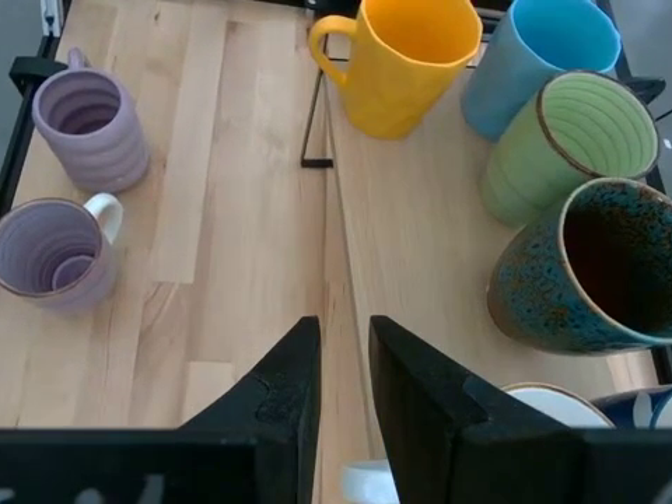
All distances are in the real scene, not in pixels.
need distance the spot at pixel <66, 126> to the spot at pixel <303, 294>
about 11.5 in

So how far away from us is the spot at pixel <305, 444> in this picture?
about 2.5 in

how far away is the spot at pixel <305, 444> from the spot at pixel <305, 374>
about 0.5 in

